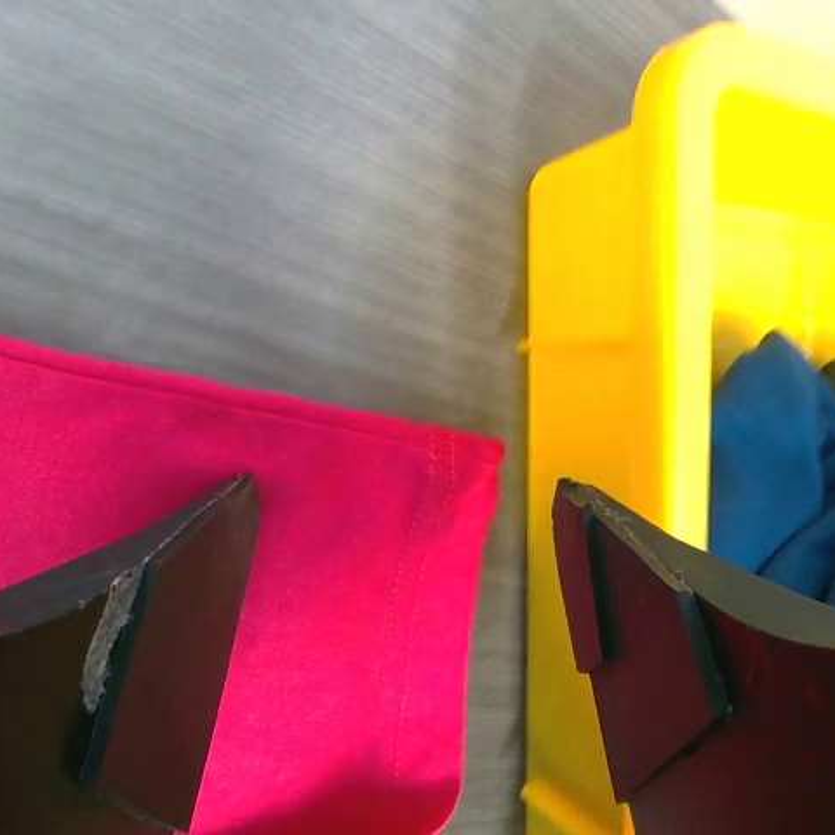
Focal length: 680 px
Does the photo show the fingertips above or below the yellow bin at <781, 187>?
Below.
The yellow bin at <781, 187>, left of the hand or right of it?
Right.
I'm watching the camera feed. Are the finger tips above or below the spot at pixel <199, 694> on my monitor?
Above.
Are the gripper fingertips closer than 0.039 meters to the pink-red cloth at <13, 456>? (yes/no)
No.
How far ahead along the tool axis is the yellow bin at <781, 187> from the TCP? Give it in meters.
0.11 meters.
